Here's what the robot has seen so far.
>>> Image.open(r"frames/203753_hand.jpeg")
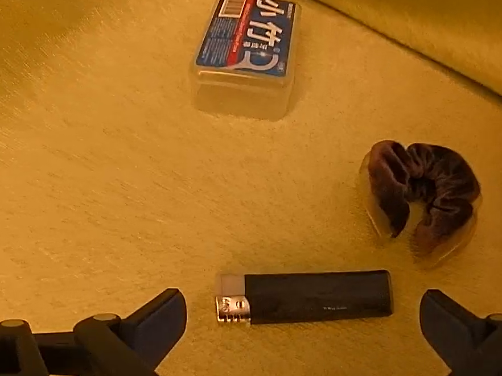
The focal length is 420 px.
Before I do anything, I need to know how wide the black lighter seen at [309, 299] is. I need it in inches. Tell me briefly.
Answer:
0.9 in
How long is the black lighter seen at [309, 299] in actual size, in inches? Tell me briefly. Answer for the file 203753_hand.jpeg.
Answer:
around 3.2 in
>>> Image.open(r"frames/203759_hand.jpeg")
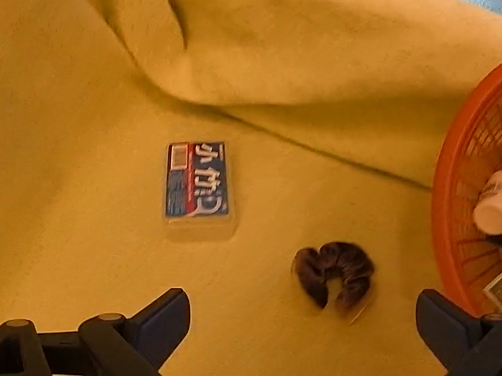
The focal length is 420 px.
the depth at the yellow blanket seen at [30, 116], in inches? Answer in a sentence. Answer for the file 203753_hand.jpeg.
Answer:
It's roughly 8.2 in from the lens.
